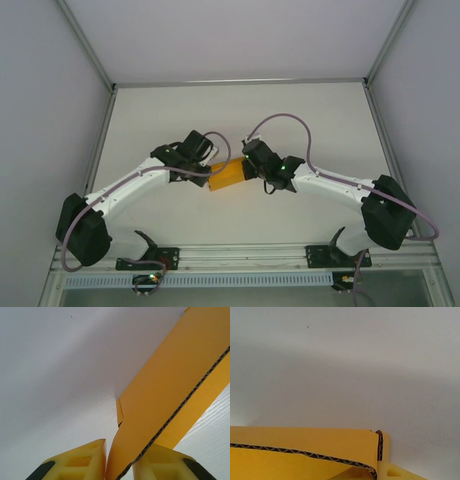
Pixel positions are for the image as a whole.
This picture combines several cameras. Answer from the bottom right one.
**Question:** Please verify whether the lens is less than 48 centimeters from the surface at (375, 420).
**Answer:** Yes

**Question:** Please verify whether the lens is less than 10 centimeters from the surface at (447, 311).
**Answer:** No

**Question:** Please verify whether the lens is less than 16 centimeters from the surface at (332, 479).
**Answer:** Yes

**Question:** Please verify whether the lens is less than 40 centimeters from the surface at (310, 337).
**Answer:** Yes

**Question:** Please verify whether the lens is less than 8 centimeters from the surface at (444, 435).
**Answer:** No

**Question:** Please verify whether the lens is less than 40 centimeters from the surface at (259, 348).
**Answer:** Yes

